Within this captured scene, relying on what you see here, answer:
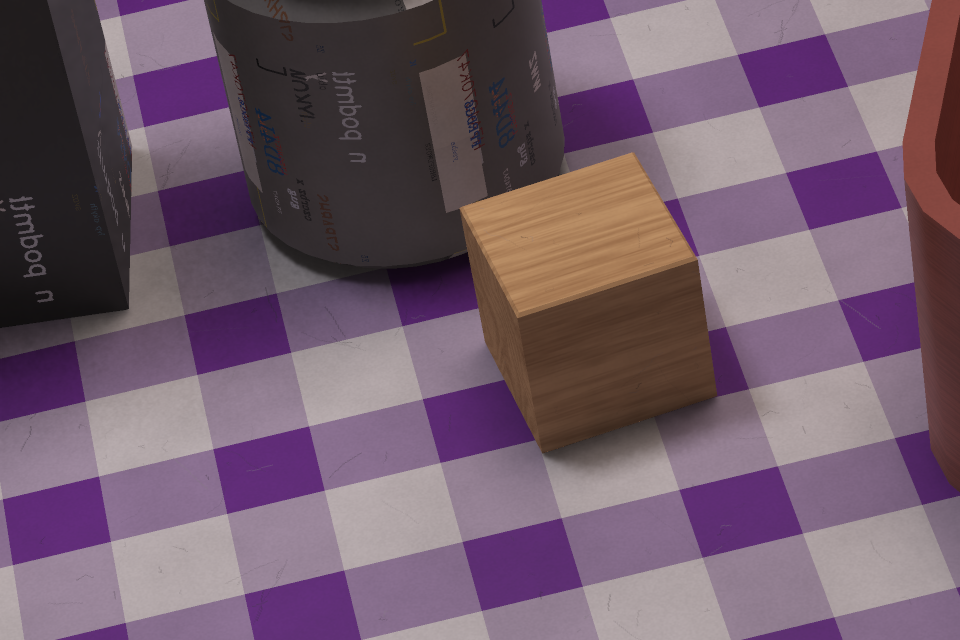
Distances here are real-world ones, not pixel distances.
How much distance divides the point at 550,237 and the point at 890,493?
0.327ft

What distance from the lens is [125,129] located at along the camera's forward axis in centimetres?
108.3

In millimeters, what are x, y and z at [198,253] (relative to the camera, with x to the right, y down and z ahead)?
(-72, -17, 1055)

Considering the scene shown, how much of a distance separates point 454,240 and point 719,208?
6.8 cm

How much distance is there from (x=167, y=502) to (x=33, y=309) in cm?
8.0

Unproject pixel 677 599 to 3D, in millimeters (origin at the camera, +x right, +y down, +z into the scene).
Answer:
(45, 64, 936)

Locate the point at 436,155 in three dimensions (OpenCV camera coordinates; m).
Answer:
(-0.011, -0.040, 1.010)

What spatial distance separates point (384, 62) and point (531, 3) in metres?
0.047

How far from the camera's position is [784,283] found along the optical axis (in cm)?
101.3

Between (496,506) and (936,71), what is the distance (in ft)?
0.476

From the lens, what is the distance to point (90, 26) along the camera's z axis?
3.427 ft

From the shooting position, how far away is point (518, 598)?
944mm

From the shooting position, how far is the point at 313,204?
102.4 centimetres

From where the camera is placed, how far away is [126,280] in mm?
1044

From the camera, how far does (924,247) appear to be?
907 mm

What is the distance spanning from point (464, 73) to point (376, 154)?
0.030 m

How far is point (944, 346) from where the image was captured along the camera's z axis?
0.920 meters

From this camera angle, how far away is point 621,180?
981 mm
